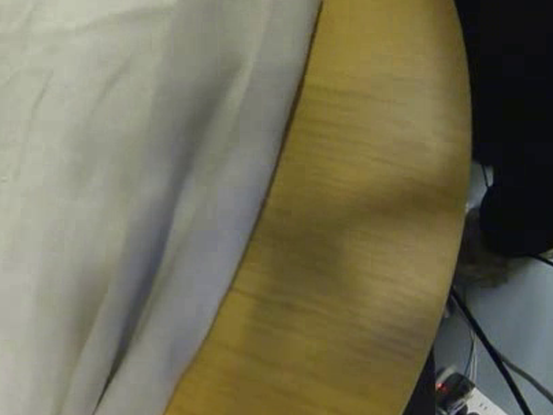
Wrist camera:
In this photo, does the spot at (160, 93) lie less than 20 centimetres from the point the shot was taken from? (Y/N)
Y
What is the distance between the camera and the spot at (370, 180) (centimetres)?
13.0
depth of the spot at (388, 366)
Use centimetres.
11.4
Q: distance between the spot at (330, 256) and the spot at (160, 93) (centimetres)?
7.6
Can you tell how far the spot at (188, 274) is from the camera (centimetres)?
12.2
Camera distance of the spot at (117, 358) (centimetres)?
11.6
The spot at (188, 274) is how far from the spot at (370, 180) (centimetres)?
6.3
the depth at the spot at (221, 286) (centimetres)?
12.4
